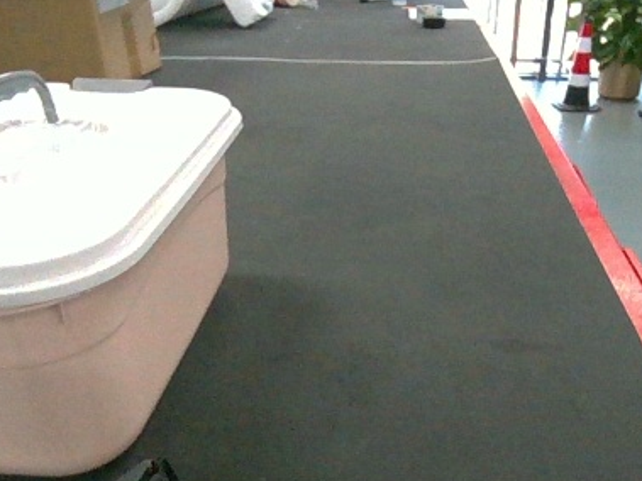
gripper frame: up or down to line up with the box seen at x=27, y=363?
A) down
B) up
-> A)
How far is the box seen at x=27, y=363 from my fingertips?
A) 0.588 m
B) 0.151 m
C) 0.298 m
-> C)
